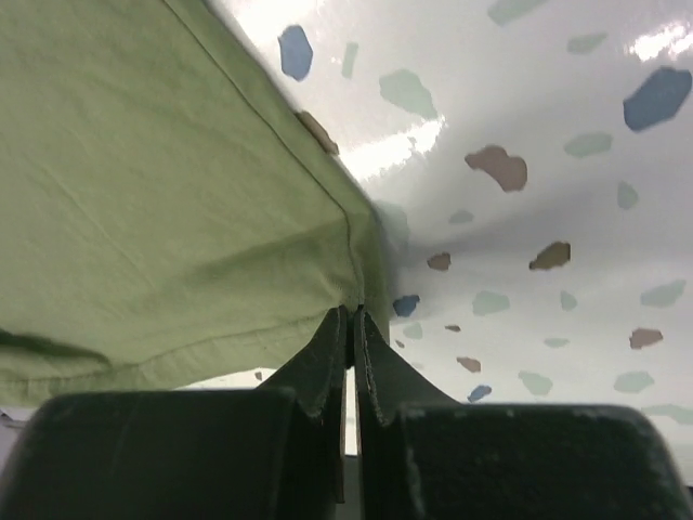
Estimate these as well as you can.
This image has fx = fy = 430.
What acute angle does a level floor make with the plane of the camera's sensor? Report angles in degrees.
45 deg
